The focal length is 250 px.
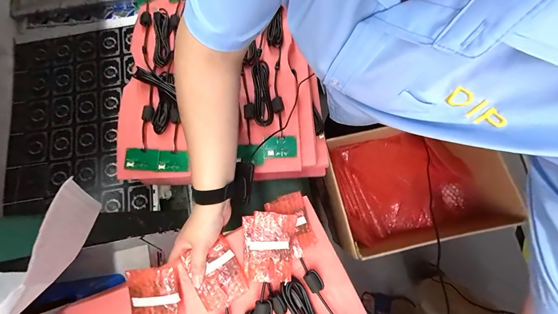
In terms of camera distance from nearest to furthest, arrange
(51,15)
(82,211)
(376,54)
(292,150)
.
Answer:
1. (376,54)
2. (82,211)
3. (292,150)
4. (51,15)

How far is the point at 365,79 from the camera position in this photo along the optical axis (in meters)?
0.26

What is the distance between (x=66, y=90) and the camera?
70.3 centimetres

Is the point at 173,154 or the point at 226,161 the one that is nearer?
the point at 226,161

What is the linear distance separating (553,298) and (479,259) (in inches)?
39.61

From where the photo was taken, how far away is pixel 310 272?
412 millimetres

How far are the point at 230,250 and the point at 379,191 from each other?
1.718ft

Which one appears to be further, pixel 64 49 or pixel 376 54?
pixel 64 49

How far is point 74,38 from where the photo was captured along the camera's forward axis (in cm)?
73.4

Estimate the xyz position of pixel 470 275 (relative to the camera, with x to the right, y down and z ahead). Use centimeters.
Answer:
(73.4, 45.4, 96.1)

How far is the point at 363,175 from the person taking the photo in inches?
30.60

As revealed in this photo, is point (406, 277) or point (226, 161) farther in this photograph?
point (406, 277)

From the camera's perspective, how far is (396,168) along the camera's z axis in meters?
0.75

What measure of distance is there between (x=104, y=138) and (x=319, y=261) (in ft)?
2.06

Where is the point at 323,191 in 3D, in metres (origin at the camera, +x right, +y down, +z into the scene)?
(0.132, 0.103, 0.737)

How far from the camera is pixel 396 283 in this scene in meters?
1.14

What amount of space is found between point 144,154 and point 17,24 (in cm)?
73.8

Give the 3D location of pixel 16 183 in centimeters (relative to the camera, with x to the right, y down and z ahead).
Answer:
(-67.2, 6.9, 64.1)

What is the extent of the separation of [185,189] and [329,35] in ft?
1.80

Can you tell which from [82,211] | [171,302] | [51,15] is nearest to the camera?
[82,211]

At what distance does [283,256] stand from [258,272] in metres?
0.05

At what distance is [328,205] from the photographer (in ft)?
2.40

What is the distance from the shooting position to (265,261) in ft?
1.28
